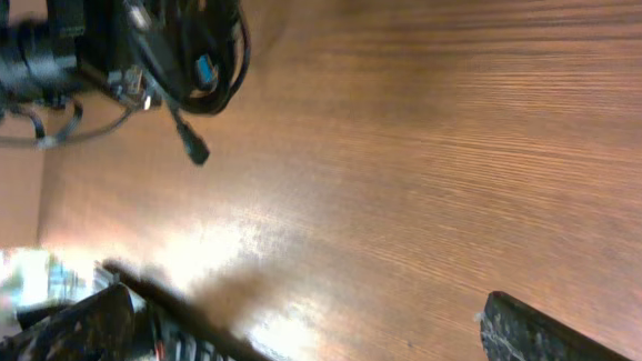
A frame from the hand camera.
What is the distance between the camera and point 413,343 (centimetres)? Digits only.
29.4

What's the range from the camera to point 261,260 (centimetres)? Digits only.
39.4

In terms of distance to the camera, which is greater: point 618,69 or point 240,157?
point 240,157

